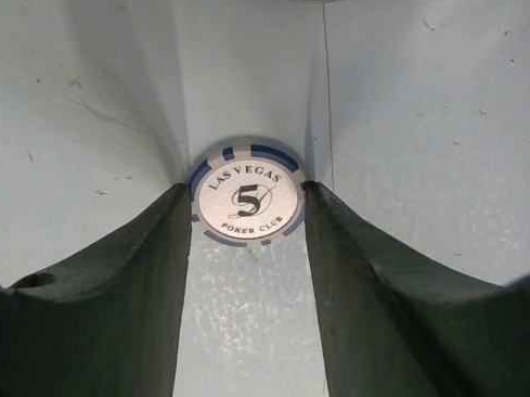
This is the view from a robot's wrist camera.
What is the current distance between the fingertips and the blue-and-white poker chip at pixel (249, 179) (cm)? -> 0.5
